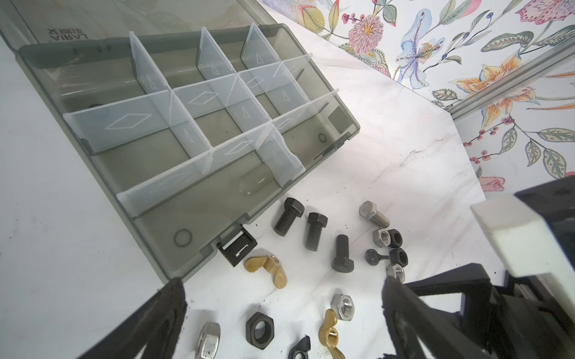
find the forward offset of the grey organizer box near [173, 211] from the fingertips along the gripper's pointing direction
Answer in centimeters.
The fingertips would come level with the grey organizer box near [173, 211] after a forward move of 9.8cm.
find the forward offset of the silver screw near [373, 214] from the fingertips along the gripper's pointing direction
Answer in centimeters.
The fingertips would come level with the silver screw near [373, 214] after a forward move of 17.8cm.
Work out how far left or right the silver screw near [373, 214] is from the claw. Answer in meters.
The horizontal offset in the image from the tool tip to the silver screw near [373, 214] is 0.135m to the right.
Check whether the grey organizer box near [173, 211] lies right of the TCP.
no
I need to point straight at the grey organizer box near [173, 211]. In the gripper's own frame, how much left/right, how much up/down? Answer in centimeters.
The in-plane displacement from the gripper axis to the grey organizer box near [173, 211] amounts to 10.4cm to the left and 2.9cm down.
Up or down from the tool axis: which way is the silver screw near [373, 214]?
To aim directly at the silver screw near [373, 214], the end effector must shift, in its own frame, down.
